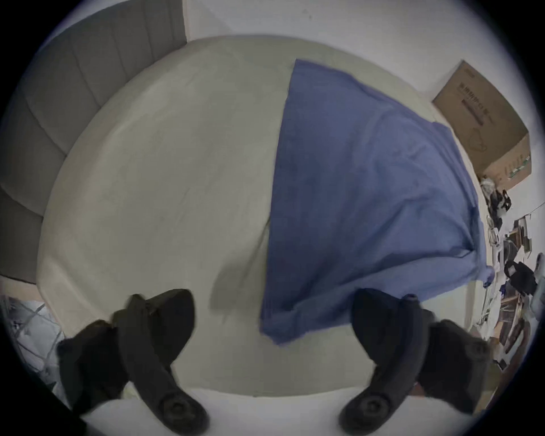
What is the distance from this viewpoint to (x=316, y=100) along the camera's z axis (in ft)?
0.669

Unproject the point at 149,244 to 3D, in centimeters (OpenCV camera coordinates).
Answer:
(-11.3, 2.3, 11.9)

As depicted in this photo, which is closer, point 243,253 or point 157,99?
point 243,253

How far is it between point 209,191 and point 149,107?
9.00 inches

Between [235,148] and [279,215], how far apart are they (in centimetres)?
8.4

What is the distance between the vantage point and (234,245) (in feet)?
0.420

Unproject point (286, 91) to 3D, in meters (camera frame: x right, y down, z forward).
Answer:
(0.022, -0.204, 0.205)

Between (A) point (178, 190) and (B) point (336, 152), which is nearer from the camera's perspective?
(A) point (178, 190)

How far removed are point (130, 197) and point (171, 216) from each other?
64 mm

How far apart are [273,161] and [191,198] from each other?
0.087 meters

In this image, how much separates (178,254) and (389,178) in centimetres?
25.5

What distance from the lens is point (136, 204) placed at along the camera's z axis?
5.04 inches

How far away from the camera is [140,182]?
13.5cm

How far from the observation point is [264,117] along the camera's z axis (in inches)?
6.97

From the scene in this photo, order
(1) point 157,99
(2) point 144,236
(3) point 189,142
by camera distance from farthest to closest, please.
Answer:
(1) point 157,99
(3) point 189,142
(2) point 144,236

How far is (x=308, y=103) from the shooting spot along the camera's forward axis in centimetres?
19.7

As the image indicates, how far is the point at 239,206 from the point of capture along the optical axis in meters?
0.138

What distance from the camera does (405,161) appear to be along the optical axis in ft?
0.618

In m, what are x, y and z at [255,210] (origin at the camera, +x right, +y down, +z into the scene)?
(-0.015, -0.008, 0.139)

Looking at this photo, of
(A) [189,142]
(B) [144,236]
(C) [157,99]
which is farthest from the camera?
(C) [157,99]

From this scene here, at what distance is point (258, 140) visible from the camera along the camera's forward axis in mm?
163

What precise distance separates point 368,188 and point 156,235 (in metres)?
0.230

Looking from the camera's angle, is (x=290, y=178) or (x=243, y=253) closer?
(x=243, y=253)
